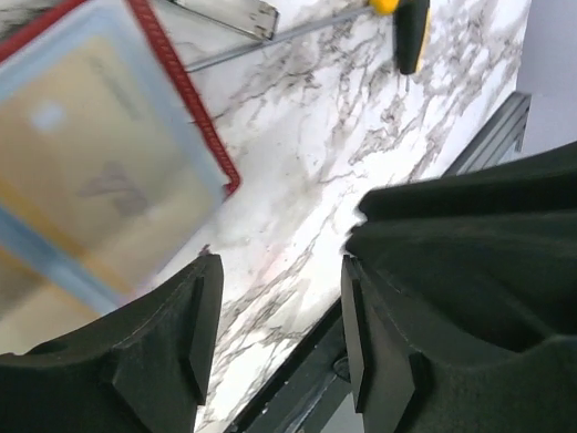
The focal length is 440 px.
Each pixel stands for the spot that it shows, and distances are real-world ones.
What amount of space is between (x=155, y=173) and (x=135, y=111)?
25 millimetres

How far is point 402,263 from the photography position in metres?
0.134

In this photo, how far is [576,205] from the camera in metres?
0.141

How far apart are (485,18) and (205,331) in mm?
381

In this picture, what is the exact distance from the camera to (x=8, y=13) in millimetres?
120

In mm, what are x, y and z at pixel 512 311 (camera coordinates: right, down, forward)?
(66, 28, 126)

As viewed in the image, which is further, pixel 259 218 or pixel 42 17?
pixel 259 218

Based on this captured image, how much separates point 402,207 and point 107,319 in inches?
4.25

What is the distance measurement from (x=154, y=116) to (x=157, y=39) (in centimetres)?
2.6

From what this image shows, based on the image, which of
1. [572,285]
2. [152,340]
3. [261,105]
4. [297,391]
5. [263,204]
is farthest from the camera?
[297,391]

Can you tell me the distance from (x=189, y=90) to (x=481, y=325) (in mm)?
130

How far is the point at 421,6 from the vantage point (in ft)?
0.837

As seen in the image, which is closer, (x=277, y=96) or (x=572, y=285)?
(x=572, y=285)

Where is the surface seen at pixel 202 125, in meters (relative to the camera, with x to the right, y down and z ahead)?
(-0.034, -0.036, 0.174)

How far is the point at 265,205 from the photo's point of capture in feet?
0.776

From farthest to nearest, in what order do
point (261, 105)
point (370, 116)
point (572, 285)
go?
point (370, 116), point (261, 105), point (572, 285)

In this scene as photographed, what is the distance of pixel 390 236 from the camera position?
13.6 cm

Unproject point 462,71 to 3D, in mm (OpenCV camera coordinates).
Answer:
(154, -128, 376)

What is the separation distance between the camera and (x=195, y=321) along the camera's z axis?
0.111 metres

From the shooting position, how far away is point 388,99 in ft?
0.966

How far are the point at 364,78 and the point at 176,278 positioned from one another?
0.193m

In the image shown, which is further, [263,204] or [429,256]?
[263,204]

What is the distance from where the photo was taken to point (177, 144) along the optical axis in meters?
0.169
